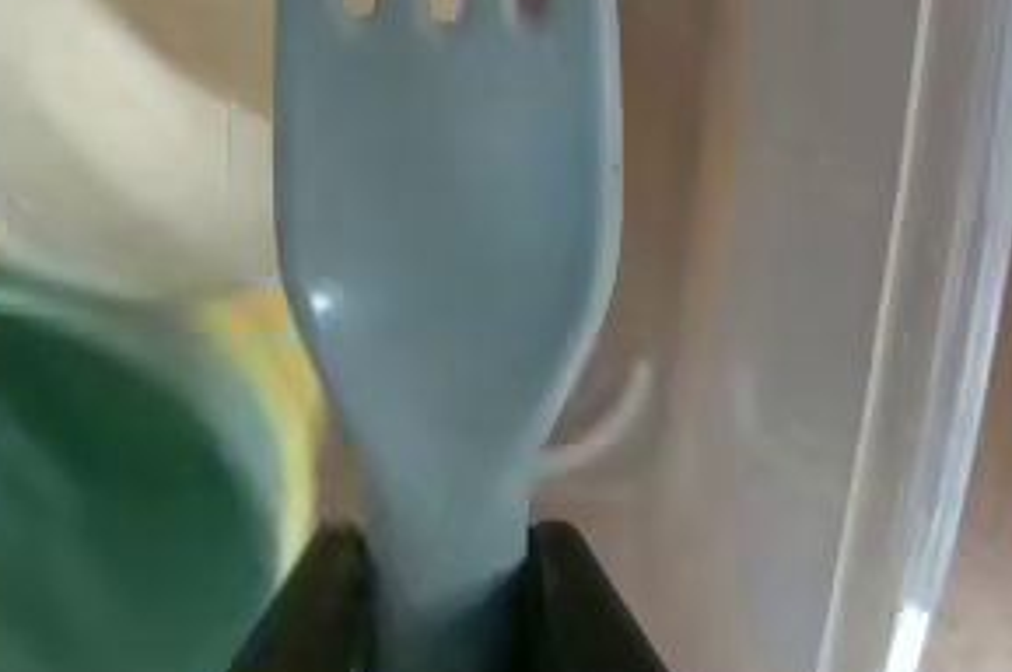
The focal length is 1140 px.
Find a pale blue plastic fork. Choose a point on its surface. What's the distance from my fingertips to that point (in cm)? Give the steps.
Where the fingertips would meet: at (448, 584), depth ≈ 9.5 cm
Pale blue plastic fork: at (442, 120), depth ≈ 8.6 cm
Ahead = object depth − fingertip depth = 8.6 − 9.5 = -0.9 cm
Right of the fingertips ≈ 0.0 cm
Down from the fingertips ≈ -3.8 cm
Distance = √(ahead² + right² + down²) = √((-0.9)² + 0.0² + (-3.8)²) = 3.9 cm
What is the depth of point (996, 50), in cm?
22.7
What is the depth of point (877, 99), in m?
0.231
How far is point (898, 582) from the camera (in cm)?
26.2
